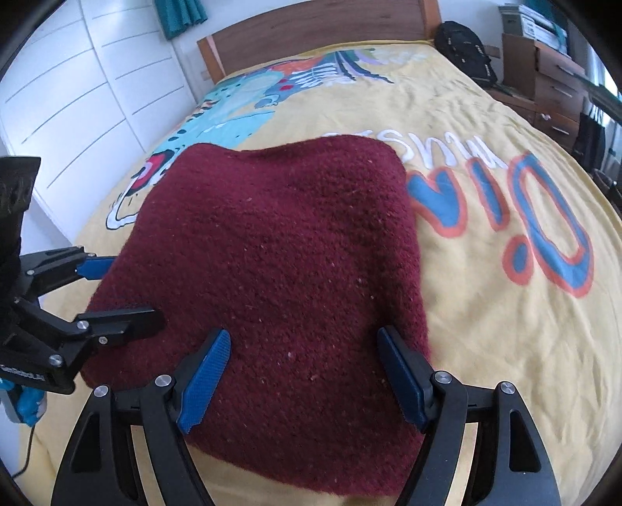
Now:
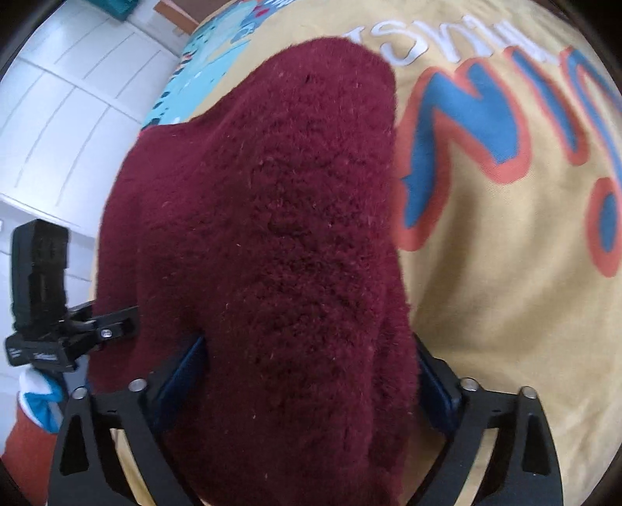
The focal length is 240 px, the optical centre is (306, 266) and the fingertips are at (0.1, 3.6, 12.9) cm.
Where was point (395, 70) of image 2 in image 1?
[404, 170]
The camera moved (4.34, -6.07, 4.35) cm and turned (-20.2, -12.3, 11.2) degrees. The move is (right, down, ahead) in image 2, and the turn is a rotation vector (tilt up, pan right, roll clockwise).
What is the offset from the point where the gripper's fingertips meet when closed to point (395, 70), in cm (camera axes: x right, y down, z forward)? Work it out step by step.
Same point in image 1: (404, 170)
Lens distortion: too large to triangulate
Depth by eye ≈ 11.9 cm
Right of the camera ≈ 6.3 cm
Down from the camera ≈ -13.8 cm
Offset = (right, down, depth) − fingertips = (6.3, -13.8, 11.9) − (0.1, 3.6, 12.9) = (6.2, -17.4, -1.0) cm
Between the fingers? no
